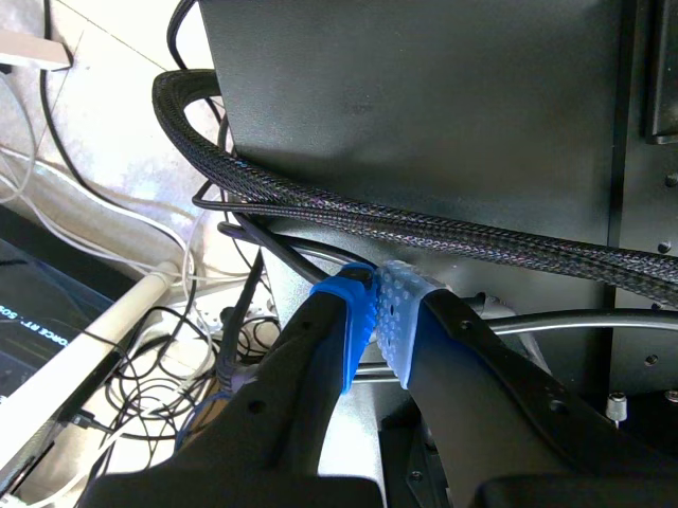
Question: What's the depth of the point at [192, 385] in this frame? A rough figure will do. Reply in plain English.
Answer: About 1141 millimeters from the camera.

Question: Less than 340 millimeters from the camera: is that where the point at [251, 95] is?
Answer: Yes.

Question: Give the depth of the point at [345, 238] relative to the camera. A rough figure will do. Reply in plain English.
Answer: About 174 millimeters.

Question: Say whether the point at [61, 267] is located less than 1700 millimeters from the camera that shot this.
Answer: Yes.

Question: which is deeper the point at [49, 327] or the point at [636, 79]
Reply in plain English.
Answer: The point at [49, 327] lies farther out.

